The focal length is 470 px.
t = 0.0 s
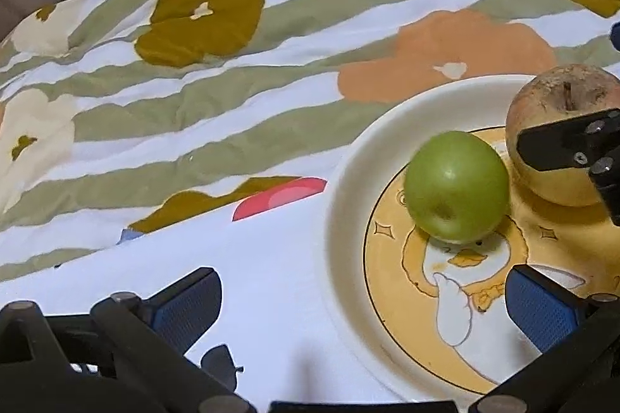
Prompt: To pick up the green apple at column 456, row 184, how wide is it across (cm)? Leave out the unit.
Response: 5.5

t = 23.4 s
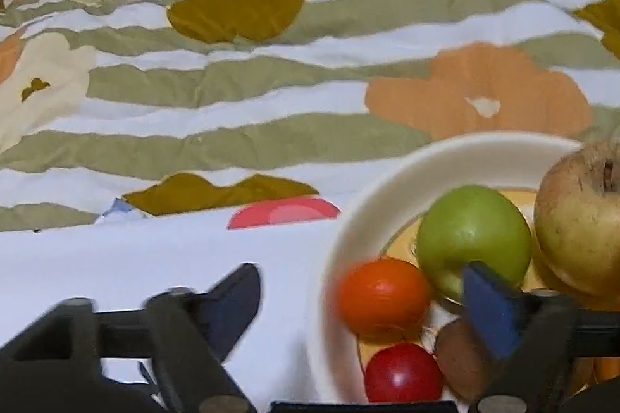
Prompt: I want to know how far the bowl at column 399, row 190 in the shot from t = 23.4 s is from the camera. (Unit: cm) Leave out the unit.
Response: 23.5

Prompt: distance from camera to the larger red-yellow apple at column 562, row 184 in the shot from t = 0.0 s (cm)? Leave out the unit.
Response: 21.0

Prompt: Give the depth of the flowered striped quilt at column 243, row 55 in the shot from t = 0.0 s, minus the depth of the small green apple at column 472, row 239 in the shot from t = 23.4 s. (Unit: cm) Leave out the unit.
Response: 52.9

